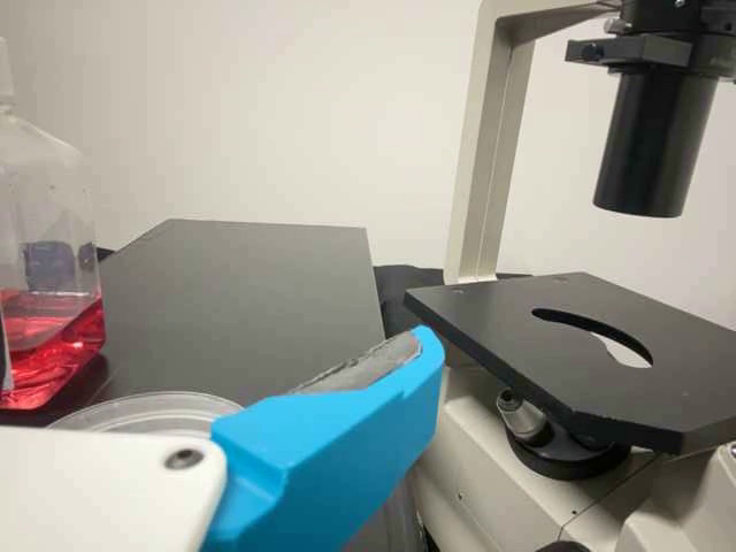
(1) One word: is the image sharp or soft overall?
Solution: Soft
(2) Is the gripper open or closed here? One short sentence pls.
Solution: I can't tell for sure, since only one blue finger is clearly visible.
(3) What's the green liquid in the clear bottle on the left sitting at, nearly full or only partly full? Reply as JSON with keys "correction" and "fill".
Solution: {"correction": "the liquid is red, not green", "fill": "partly full"}
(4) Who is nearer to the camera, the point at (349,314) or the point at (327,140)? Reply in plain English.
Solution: Of the point at (349,314) and the point at (327,140), the shallower in depth is the point at (349,314).
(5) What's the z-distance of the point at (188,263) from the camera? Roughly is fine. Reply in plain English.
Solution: The depth of the point at (188,263) is 47 centimeters.
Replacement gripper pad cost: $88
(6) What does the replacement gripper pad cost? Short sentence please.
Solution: The replacement gripper pad costs $88.
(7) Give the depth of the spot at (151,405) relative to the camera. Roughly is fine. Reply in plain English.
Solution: The camera sees the spot at (151,405) at a depth of 22 centimeters.
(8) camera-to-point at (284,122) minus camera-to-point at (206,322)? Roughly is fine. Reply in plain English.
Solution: Compared with the point at (206,322), the point at (284,122) is farther from the lens by 66 centimeters.
